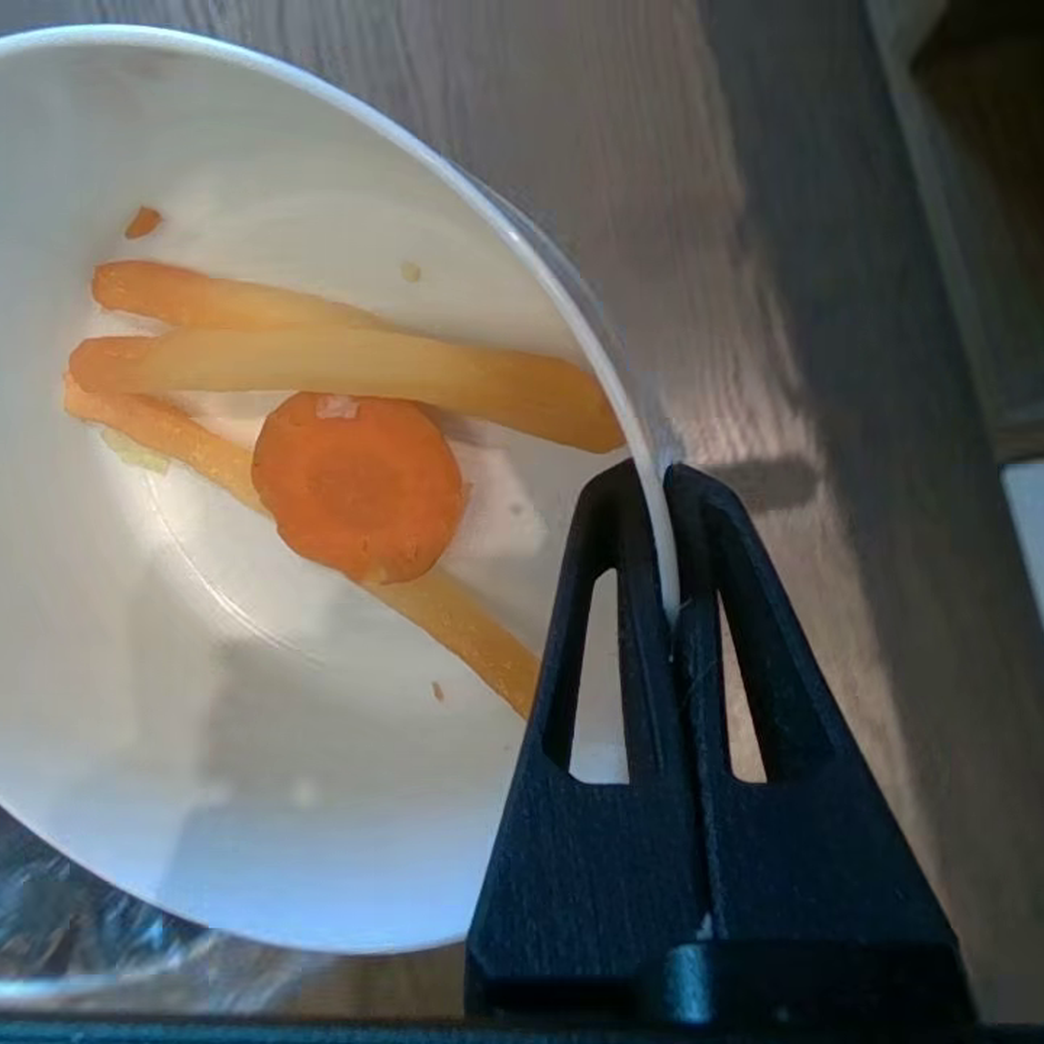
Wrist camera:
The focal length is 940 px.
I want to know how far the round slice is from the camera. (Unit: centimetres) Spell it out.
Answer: fourteen centimetres
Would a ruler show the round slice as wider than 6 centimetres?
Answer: no
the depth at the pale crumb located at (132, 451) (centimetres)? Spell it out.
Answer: sixteen centimetres
